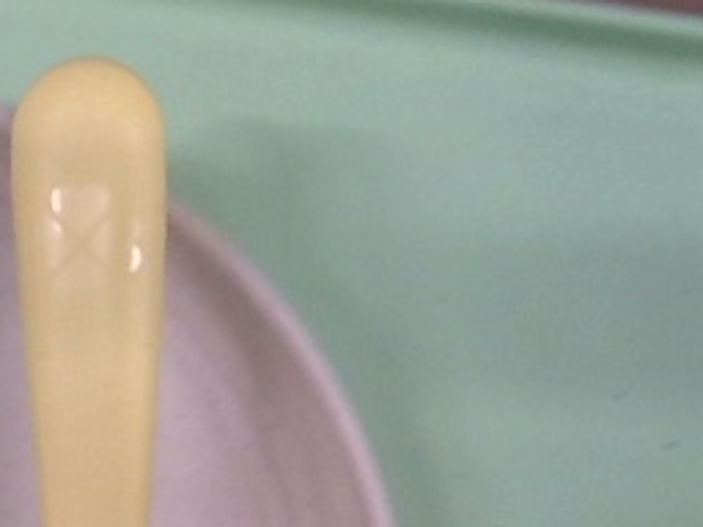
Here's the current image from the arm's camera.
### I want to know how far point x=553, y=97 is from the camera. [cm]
Point x=553, y=97 sits about 20.6 centimetres away.

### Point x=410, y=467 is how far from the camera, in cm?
I'd say 20.4 centimetres.

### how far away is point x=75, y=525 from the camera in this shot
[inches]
It's about 5.1 inches away.

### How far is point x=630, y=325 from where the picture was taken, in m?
I'd say 0.211 metres.

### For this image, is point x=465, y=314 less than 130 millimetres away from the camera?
nope

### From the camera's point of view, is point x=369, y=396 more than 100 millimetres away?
yep

